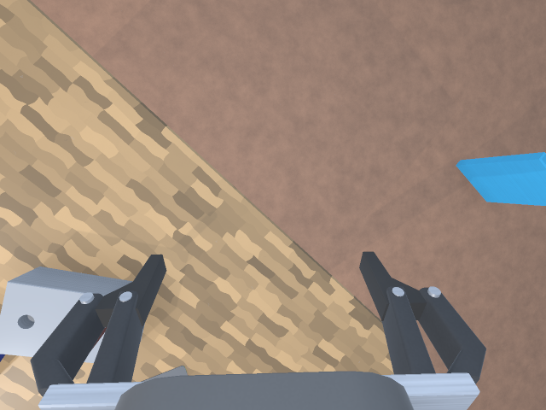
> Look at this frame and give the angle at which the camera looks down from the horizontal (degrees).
78
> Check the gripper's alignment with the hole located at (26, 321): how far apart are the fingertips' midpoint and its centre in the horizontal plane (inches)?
6.9
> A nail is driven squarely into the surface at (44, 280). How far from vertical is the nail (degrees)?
90
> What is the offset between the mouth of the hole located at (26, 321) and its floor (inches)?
0.4
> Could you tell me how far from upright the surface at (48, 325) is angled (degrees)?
90
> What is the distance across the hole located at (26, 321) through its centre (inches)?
0.4
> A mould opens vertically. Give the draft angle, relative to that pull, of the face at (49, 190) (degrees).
90
